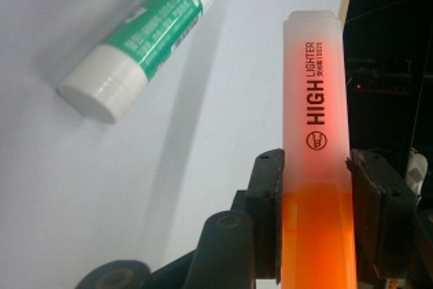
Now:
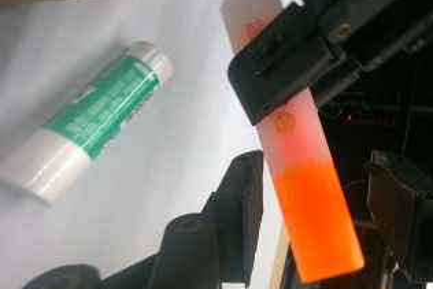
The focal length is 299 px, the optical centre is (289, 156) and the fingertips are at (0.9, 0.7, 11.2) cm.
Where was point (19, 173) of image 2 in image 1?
[88, 83]
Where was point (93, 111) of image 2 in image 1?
[147, 30]
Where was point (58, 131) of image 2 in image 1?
[118, 46]
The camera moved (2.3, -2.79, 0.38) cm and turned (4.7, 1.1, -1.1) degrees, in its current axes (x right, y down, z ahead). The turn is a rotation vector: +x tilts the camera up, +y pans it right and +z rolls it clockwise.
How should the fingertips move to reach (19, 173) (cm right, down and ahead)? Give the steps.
Match in image 1: (88, 83)
Lens distortion: small
Corrected for the turn = (88, 83) rotated by (-4.7, -1.1, 1.1) degrees = (84, 104)
Disparity in y = 104 - 173 = -69 px
Pixels from centre = 104 - 156 = -52 px
Depth = (focal length · move down - pixels from centre · move ahead) / disparity = (299 · (-2.79) - (-52) · 0.38) / (-69) = (-834.21 - (-19.76)) / (-69) = -814.45 / (-69) = 11.8 cm
Right of the camera = (x - centre x) · depth / focal length = (19 - 289) · 11.8 / 299 = -10.7 cm
Down from the camera = (y - centre y) · depth / focal length = (173 - 156) · 11.8 / 299 = 0.7 cm
Offset = (right, down, depth) - fingertips = (-10.7, 0.7, 11.8) - (0.9, 0.7, 11.2) = (-11.6, 0.0, 0.6) cm
Between the fingers? no
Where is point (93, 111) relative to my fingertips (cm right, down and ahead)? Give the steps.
Match in image 1: (147, 30)
Lens distortion: small
Corrected for the turn = (147, 30) rotated by (-4.7, -1.1, 1.1) degrees = (147, 54)
Disparity in y = 54 - 111 = -57 px
Pixels from centre = 54 - 156 = -102 px
Depth = (focal length · move down - pixels from centre · move ahead) / disparity = (299 · (-2.79) - (-102) · 0.38) / (-57) = (-834.21 - (-38.76)) / (-57) = -795.45 / (-57) = 14.0 cm
Right of the camera = (x - centre x) · depth / focal length = (93 - 289) · 14.0 / 299 = -9.2 cm
Down from the camera = (y - centre y) · depth / focal length = (111 - 156) · 14.0 / 299 = -2.1 cm
Offset = (right, down, depth) - fingertips = (-9.2, -2.1, 14.0) - (0.9, 0.7, 11.2) = (-10.1, -2.8, 2.8) cm
Between the fingers? no
